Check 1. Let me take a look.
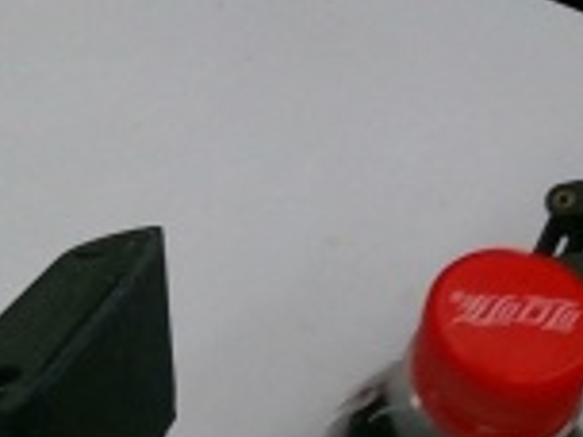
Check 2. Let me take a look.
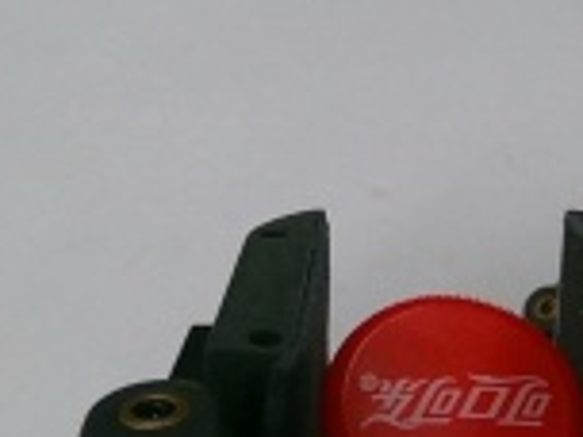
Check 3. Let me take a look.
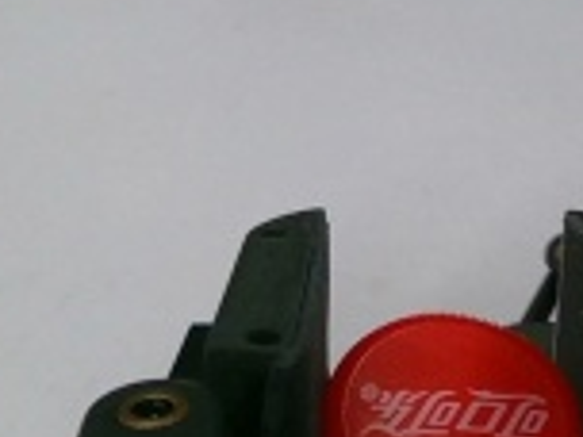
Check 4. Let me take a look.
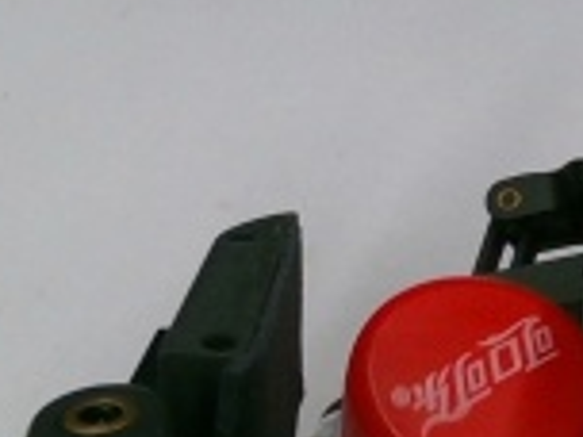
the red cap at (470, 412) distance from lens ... 10 cm
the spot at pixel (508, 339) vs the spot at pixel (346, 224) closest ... the spot at pixel (508, 339)
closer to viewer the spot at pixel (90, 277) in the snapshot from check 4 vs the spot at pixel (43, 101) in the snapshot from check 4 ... the spot at pixel (90, 277) in the snapshot from check 4
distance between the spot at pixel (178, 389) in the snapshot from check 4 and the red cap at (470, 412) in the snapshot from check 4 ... 4 cm
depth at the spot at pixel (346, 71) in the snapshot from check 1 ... 45 cm
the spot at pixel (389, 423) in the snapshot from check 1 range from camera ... 16 cm
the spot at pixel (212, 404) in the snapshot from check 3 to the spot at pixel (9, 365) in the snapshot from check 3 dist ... 25 cm
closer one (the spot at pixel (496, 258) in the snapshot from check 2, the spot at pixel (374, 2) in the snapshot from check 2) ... the spot at pixel (496, 258) in the snapshot from check 2
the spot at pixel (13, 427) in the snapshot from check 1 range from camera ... 7 cm
